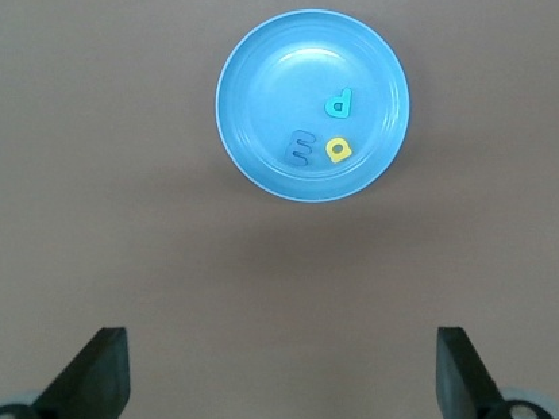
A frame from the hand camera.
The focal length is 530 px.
How much space is there between your fingertips and the blue plate @ (285, 66) (centimeters)?
Answer: 40.8
